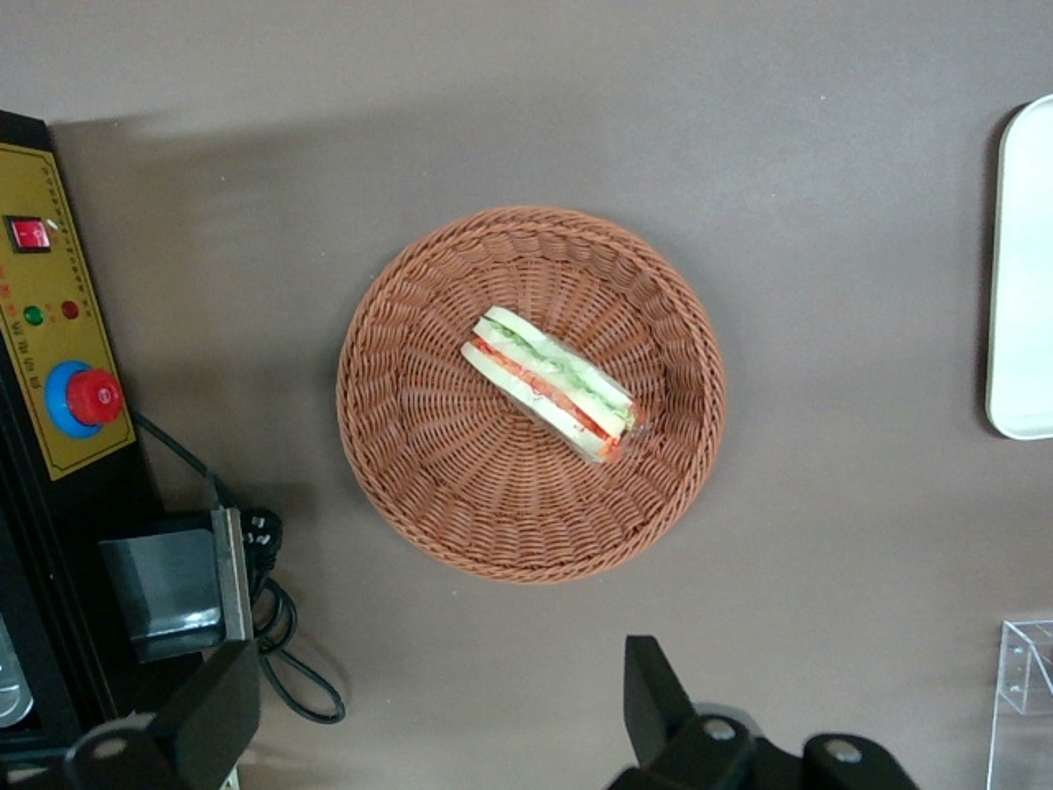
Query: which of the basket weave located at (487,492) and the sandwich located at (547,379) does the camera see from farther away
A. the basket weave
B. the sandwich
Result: A
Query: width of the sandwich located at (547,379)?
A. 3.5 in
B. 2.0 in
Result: B
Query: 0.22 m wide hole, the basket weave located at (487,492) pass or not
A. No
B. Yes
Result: A
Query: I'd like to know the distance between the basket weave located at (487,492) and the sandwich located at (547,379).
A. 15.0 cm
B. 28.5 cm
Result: A
